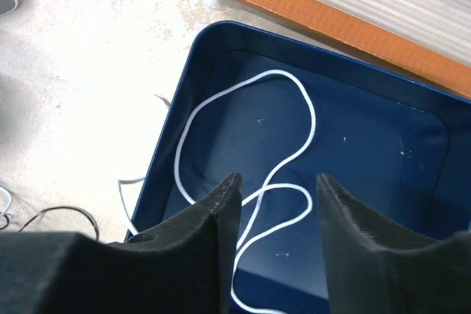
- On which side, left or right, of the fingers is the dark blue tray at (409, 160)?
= right
